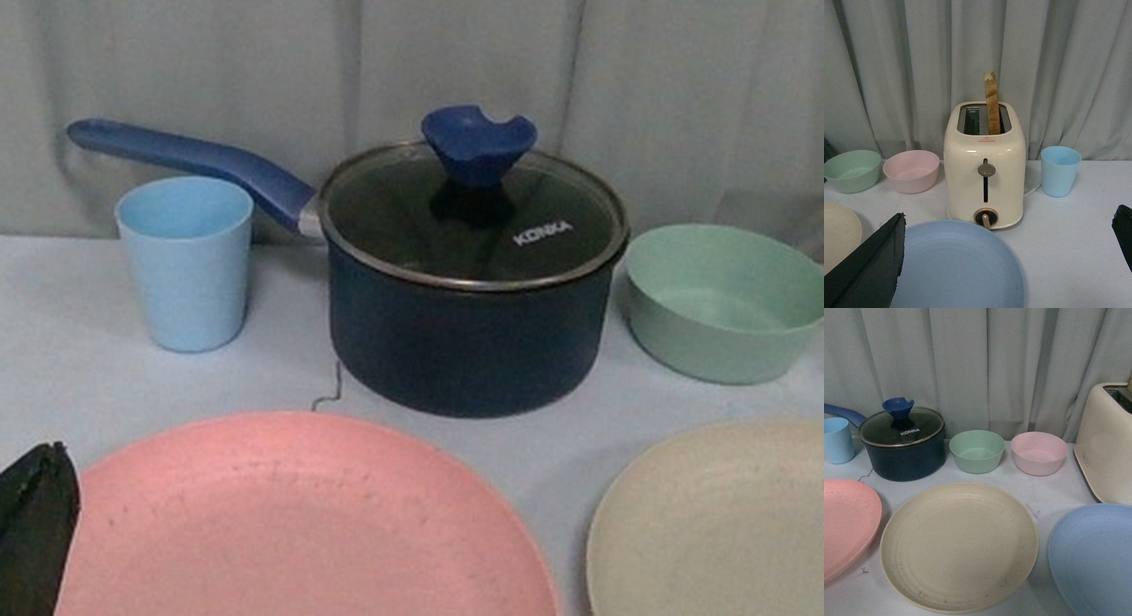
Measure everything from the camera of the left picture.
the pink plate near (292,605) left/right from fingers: Left by 3.4 centimeters
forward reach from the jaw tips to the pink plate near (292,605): 19.1 centimeters
